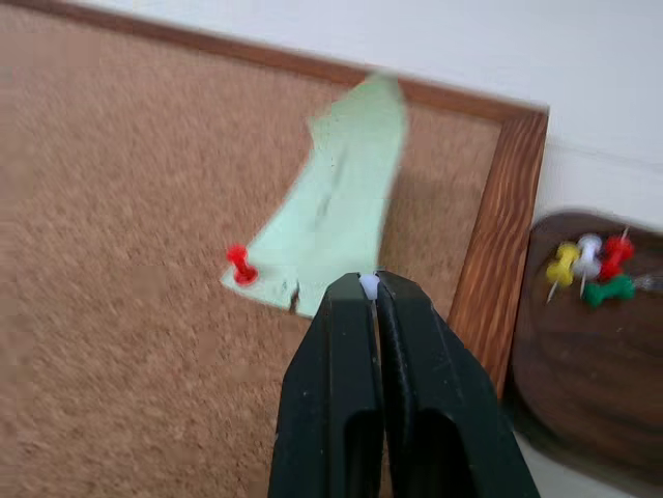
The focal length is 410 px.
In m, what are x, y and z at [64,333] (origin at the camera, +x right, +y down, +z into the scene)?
(-0.080, 0.026, 0.123)

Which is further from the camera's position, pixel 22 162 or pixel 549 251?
pixel 22 162

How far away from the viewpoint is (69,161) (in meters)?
0.171

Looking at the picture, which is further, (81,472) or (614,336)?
(614,336)

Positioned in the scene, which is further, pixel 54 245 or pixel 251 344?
pixel 54 245

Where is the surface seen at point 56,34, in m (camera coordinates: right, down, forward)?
(-0.163, -0.129, 0.242)

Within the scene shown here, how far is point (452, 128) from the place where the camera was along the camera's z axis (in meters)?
0.190

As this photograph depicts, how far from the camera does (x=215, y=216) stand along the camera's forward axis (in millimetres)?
153

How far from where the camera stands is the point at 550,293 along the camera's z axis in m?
0.135

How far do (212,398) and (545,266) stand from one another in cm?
11.9

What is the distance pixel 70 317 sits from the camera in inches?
4.95

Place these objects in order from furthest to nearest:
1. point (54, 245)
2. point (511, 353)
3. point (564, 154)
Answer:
point (564, 154)
point (54, 245)
point (511, 353)

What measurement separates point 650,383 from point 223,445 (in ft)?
0.410

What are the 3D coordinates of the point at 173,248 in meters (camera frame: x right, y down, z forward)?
(-0.054, 0.000, 0.143)

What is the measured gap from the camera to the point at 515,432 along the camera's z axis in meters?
0.122

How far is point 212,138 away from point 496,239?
0.126m

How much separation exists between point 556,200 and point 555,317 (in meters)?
0.066

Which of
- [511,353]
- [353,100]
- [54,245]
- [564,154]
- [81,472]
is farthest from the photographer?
[564,154]

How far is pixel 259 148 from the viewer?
178 millimetres

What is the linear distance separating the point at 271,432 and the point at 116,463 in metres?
0.039

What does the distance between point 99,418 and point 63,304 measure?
42 millimetres

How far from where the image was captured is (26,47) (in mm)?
232

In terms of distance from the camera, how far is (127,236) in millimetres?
147
